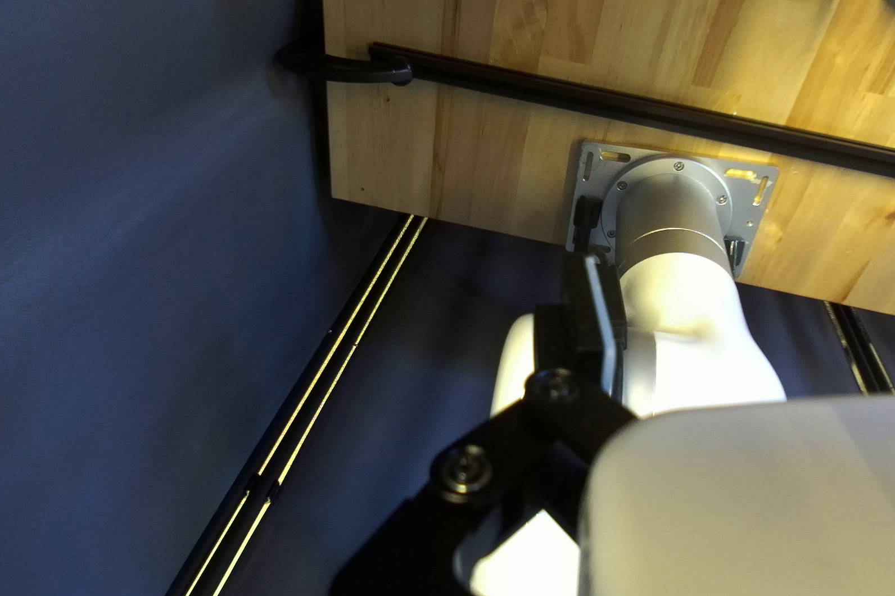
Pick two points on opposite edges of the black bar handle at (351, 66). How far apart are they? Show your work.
Physical size: about 11.9 cm
Opposite edges: (276, 57), (412, 74)
Size in the image = sqrt((412 - 276)^2 + (74 - 57)^2) = 137 px
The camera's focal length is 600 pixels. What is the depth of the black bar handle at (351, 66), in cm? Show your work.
Distance = focal length * physical size / size in the image = 600 * 11.9 / 137 = 52.1 cm
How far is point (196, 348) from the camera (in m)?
0.494
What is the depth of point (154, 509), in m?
0.491
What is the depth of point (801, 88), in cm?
50.8
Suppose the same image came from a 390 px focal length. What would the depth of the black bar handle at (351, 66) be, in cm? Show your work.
Distance = focal length * physical size / size in the image = 390 * 11.9 / 137 = 33.9 cm
